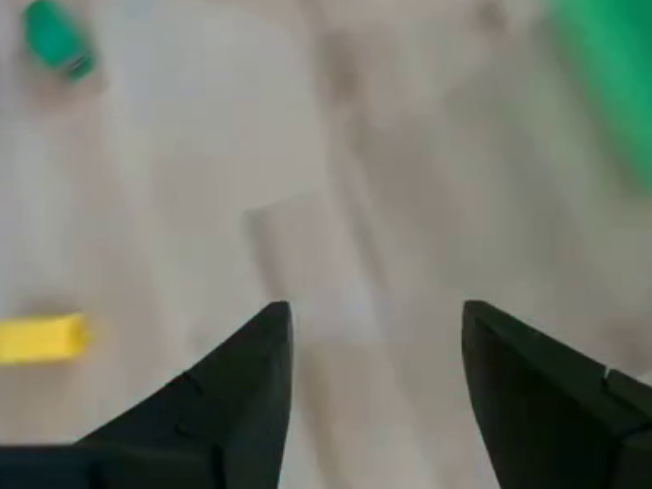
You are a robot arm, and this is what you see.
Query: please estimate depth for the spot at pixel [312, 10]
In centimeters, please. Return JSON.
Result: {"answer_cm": 24.3}
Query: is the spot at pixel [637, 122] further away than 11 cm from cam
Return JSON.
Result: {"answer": true}
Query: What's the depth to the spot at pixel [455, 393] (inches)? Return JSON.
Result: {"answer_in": 8.3}
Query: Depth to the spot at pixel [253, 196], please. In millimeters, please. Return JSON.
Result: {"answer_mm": 237}
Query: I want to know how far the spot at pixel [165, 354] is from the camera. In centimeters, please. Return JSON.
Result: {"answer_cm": 23.5}
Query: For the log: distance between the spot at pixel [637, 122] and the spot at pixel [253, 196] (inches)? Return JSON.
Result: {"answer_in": 5.9}
